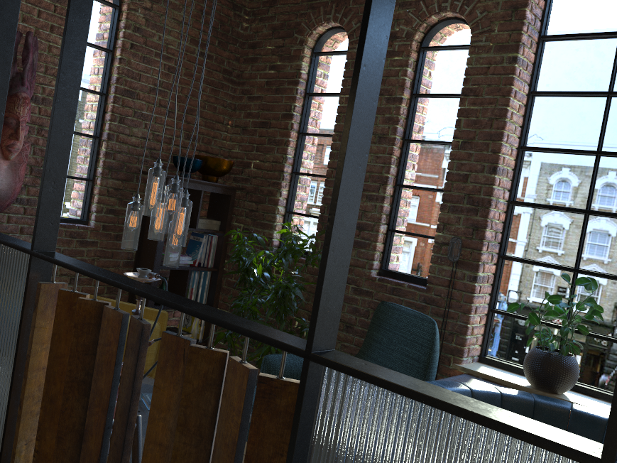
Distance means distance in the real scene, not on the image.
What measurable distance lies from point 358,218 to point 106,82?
2.04 meters

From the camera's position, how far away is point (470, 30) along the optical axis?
13.5ft

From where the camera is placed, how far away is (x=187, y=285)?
185 inches

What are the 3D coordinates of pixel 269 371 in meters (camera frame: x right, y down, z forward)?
(-0.24, 0.85, 3.79)

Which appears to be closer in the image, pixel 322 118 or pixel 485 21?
pixel 485 21

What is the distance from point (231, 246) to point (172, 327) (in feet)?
2.64

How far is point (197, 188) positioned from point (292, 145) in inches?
32.1

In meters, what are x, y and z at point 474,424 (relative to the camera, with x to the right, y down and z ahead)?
(0.18, 0.21, 0.69)

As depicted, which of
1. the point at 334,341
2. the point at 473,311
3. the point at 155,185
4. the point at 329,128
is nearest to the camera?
the point at 334,341

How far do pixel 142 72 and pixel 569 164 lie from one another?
9.60ft

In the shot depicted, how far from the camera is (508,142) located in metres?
3.86

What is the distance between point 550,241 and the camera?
3.87m

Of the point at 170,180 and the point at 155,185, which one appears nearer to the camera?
the point at 155,185

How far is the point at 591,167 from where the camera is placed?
3.76 metres

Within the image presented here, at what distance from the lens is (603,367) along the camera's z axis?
365cm

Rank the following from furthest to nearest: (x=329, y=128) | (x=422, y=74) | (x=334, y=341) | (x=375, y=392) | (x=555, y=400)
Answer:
(x=329, y=128), (x=422, y=74), (x=555, y=400), (x=334, y=341), (x=375, y=392)

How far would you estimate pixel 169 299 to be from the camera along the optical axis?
972mm

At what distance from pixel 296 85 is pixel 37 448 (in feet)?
13.0

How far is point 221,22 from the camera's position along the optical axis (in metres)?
4.99

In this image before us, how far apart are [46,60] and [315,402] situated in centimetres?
375

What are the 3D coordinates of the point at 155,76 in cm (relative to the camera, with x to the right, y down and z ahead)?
(-114, -115, 457)

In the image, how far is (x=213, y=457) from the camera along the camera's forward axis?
0.91 m

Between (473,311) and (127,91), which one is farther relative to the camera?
(127,91)
